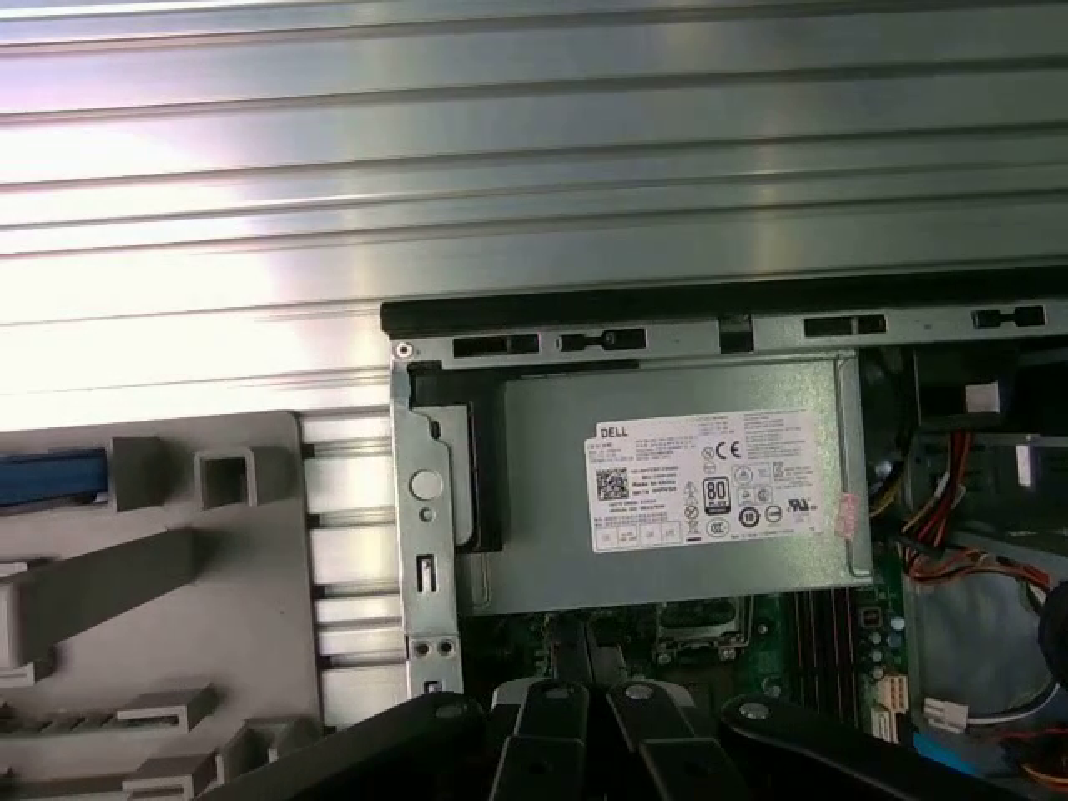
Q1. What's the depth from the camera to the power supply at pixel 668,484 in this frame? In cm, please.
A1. Close to 21.6 cm.

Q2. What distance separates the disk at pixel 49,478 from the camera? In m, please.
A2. I'd say 0.287 m.

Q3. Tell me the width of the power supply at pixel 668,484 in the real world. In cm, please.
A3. 7.8 cm wide.

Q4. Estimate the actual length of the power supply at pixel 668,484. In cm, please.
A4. Looks like 11.9 cm.

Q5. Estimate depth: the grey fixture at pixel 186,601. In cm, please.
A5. Somewhere near 36.0 cm.

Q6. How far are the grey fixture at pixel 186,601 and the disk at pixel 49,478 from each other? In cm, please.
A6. Close to 10.8 cm.

